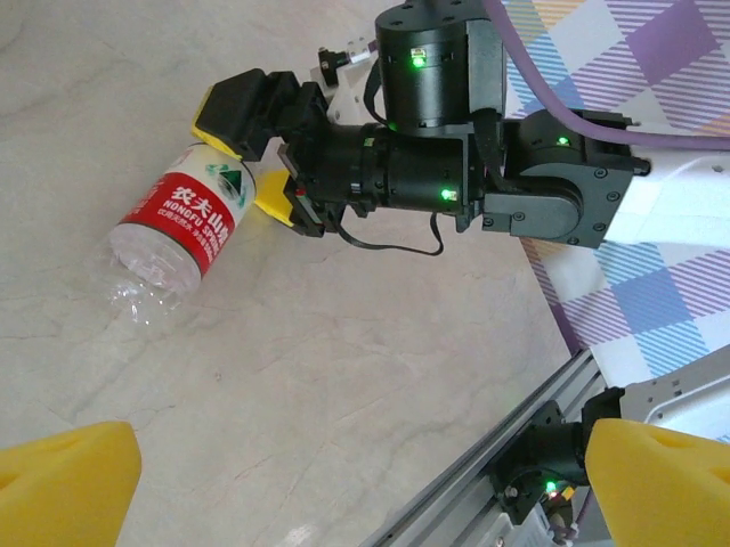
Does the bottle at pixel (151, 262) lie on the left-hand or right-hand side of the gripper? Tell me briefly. Left, as far as I can tell.
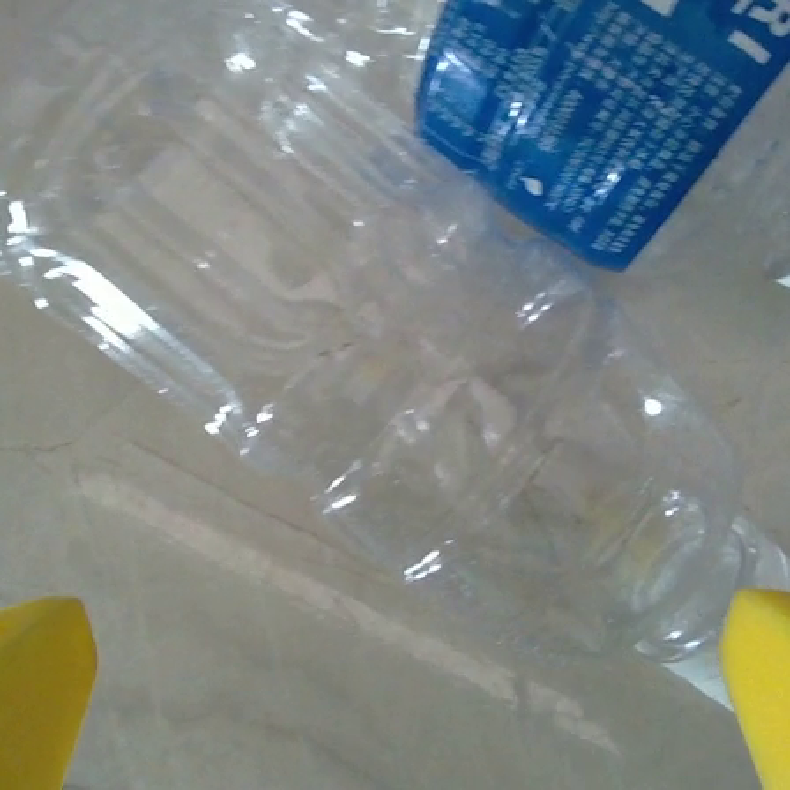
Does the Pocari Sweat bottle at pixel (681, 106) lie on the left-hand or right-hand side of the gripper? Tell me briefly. Right, as far as I can tell.
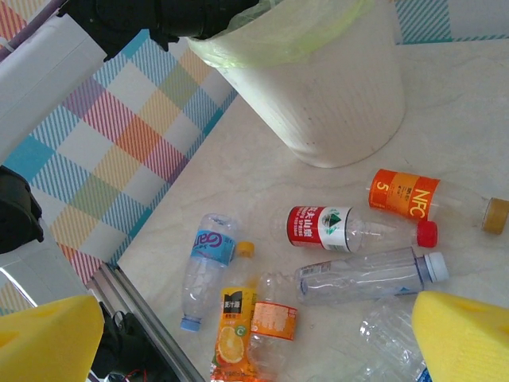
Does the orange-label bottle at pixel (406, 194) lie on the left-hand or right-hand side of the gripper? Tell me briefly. Right, as far as I can tell.
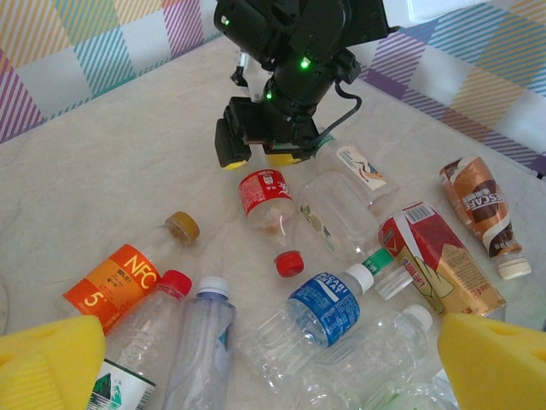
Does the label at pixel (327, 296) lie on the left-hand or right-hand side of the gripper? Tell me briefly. Right, as far as I can tell.
